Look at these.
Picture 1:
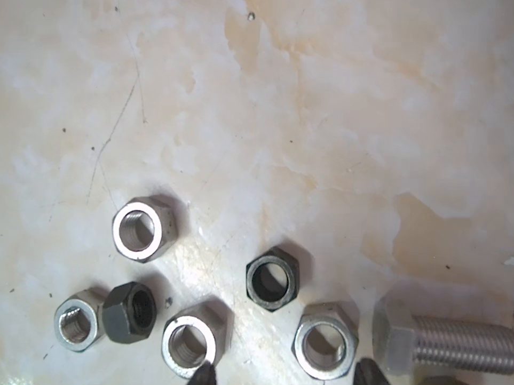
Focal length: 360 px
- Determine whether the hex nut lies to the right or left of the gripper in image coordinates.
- left
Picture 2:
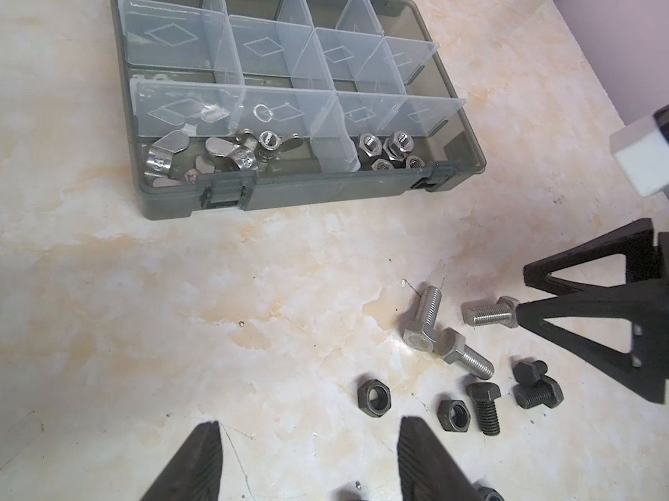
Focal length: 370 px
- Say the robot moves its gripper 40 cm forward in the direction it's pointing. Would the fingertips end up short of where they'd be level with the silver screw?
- no
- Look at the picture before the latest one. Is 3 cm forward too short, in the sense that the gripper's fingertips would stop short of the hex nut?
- yes
